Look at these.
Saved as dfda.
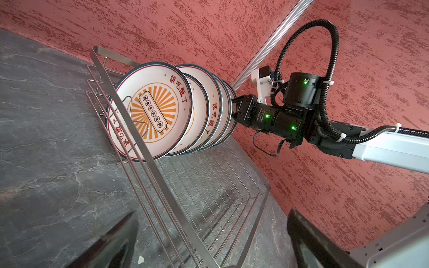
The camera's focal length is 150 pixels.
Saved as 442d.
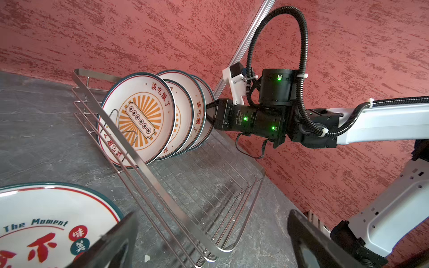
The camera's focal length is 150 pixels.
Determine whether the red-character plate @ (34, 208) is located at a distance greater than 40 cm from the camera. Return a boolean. false
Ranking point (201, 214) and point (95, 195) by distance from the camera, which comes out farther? point (201, 214)
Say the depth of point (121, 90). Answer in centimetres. 31.7 cm
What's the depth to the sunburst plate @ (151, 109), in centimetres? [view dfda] 28.8 cm
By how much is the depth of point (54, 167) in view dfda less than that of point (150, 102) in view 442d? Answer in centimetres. 9.4 cm
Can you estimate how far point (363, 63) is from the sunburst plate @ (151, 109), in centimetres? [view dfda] 81.0 cm
